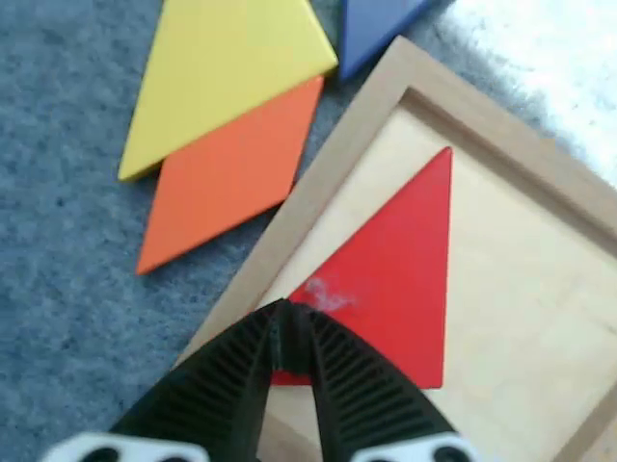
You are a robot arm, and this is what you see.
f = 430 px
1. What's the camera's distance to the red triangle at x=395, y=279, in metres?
0.121 m.
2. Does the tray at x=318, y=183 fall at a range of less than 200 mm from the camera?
Yes.
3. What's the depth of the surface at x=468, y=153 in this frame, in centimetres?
12.1 cm.
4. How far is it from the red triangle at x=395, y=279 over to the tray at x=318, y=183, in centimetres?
3.4 cm.
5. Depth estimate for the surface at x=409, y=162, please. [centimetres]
12.1 cm.
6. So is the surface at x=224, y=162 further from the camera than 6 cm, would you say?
Yes.
